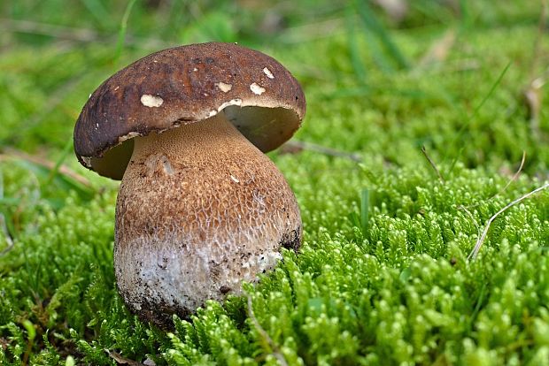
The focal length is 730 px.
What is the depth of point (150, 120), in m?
0.268
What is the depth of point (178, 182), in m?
0.293
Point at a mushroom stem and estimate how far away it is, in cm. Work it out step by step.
Position in the image: (197, 218)
Endpoints: (134, 310), (251, 144)
Apparent size = √((251 - 134)² + (310 - 144)²) = 203 px
Real size ≈ 8.2 cm
Depth = focal length · real size / apparent size = 730 · 8.2 / 203 = 29.5 cm
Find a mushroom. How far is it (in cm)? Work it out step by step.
Position in the image: (194, 172)
Endpoints: (183, 316), (202, 45)
Apparent size = √((202 - 183)² + (316 - 45)²) = 272 px
Real size ≈ 10.8 cm
Depth = focal length · real size / apparent size = 730 · 10.8 / 272 = 29.0 cm
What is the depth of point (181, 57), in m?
0.278
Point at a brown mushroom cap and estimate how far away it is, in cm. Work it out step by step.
Position in the image: (188, 101)
Endpoints: (76, 122), (296, 81)
Apparent size = √((296 - 76)² + (122 - 81)²) = 224 px
Real size ≈ 8.5 cm
Depth = focal length · real size / apparent size = 730 · 8.5 / 224 = 27.7 cm
